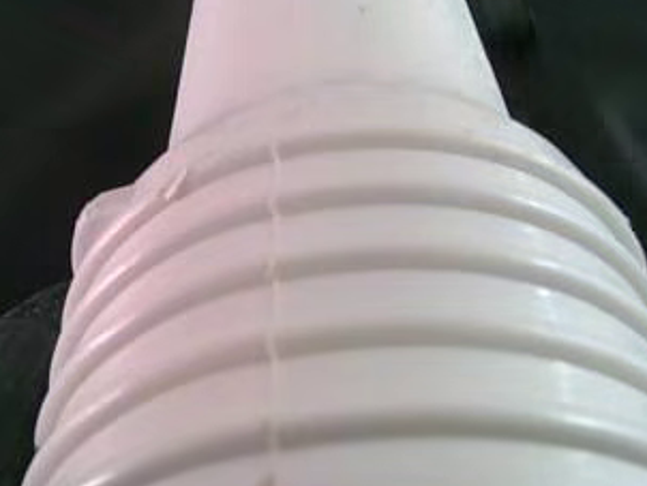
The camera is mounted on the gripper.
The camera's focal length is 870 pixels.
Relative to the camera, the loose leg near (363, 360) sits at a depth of 0.058m.
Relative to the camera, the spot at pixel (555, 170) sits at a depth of 0.064m.
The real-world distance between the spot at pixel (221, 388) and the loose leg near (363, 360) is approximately 0.010m.
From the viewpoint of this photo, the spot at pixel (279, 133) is 0.060m away.
